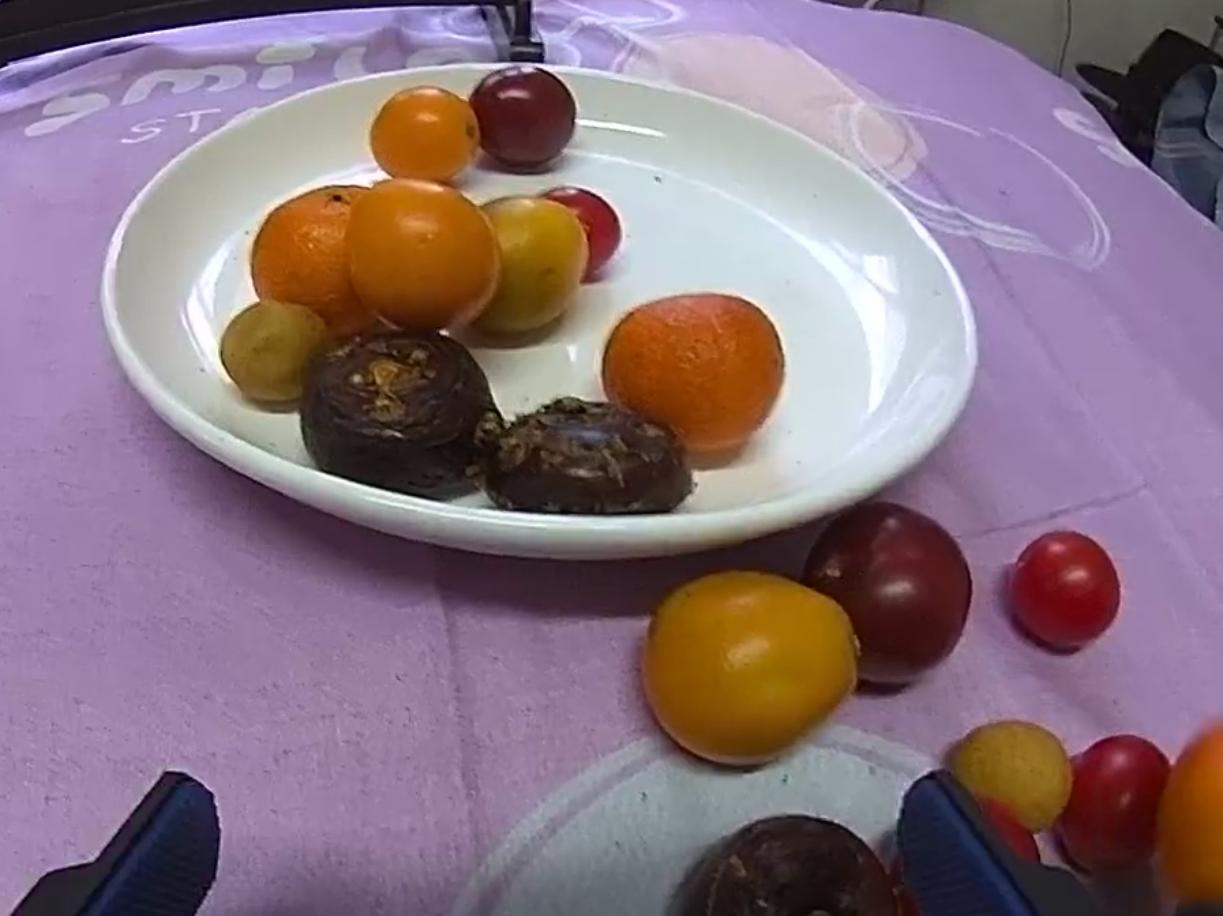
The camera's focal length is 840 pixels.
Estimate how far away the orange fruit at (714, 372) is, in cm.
19.9
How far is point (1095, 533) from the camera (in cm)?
22.2
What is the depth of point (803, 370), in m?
0.239
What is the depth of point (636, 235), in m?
0.280
